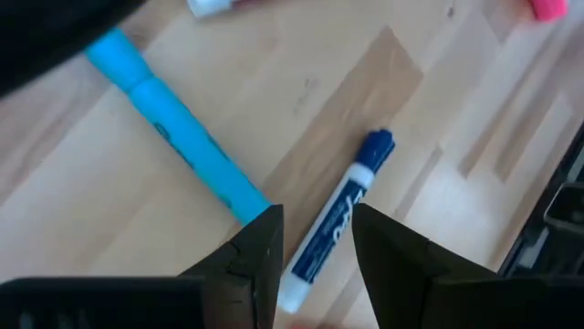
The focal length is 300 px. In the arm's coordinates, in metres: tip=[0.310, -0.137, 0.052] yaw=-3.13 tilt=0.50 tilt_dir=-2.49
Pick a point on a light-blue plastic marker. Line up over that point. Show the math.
Light-blue plastic marker: pixel (114, 56)
Where the gripper would land: (267, 195)
Error right in the picture ≈ -0.071 m
Error up in the picture ≈ 0.064 m
Picture right, in the arm's axes = (cos(yaw), sin(yaw)) = (cos(-3.13), sin(-3.13)) = (-1.000, -0.012)
Picture up, in the arm's axes = (-sin(yaw), cos(yaw)) = (0.012, -1.000)
Move = error right · picture right + error up · picture up = -0.071 · (-1.000, -0.012) + 0.064 · (0.012, -1.000) = (0.072, -0.063) m
New position = tip + move = (0.310, -0.137) + (0.072, -0.063) = (0.382, -0.200) m
Distance to move = √(0.072² + (-0.063)²) = 0.096 m
Already lined up (within 0.02 m)? 0.096 ≥ 0.02, so no
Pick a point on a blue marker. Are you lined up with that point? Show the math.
Blue marker: pixel (319, 242)
Where the gripper would land: (267, 195)
Error right in the picture ≈ 0.026 m
Error up in the picture ≈ -0.027 m
Picture right, in the arm's axes = (cos(yaw), sin(yaw)) = (cos(-3.13), sin(-3.13)) = (-1.000, -0.012)
Picture up, in the arm's axes = (-sin(yaw), cos(yaw)) = (0.012, -1.000)
Move = error right · picture right + error up · picture up = 0.026 · (-1.000, -0.012) + (-0.027) · (0.012, -1.000) = (-0.026, 0.027) m
New position = tip + move = (0.310, -0.137) + (-0.026, 0.027) = (0.284, -0.110) m
Distance to move = √((-0.026)² + 0.027²) = 0.037 m
Lined up (within 0.02 m)? 0.037 ≥ 0.02, so no
